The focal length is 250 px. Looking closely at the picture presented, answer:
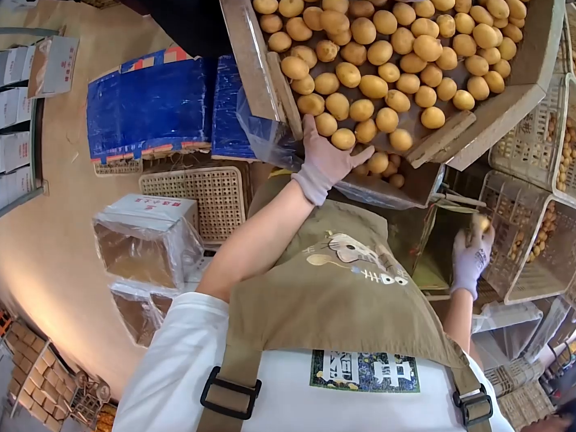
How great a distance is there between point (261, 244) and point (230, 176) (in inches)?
30.22

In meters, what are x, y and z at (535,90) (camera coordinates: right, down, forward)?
(0.432, -0.234, 0.236)

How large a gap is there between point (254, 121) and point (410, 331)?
0.490 meters

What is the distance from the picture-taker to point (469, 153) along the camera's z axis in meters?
0.334

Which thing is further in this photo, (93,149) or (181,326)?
(93,149)

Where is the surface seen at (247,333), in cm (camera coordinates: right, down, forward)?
(-3.5, 9.4, 18.7)

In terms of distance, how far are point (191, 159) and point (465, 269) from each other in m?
1.121

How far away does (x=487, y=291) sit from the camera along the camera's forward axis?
28.11 inches

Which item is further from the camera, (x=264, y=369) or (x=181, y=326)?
(x=181, y=326)

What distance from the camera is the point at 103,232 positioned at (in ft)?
2.681

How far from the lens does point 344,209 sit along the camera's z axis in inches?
19.25

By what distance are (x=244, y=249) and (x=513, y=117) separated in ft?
1.637

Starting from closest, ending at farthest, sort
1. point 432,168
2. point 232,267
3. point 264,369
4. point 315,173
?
point 264,369 < point 232,267 < point 315,173 < point 432,168

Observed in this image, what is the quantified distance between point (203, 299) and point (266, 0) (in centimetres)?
43.5

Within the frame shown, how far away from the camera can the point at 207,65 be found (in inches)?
29.84

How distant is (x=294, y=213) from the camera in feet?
1.234

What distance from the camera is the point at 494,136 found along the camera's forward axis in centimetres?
30.7

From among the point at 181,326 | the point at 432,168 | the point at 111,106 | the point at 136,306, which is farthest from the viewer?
the point at 136,306

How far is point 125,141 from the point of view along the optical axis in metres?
0.847

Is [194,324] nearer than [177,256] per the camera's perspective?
Yes

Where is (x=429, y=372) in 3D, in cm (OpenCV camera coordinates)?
(12.6, 14.6, 17.2)

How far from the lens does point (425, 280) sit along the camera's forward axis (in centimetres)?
74.3

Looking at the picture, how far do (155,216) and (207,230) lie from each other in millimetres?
320
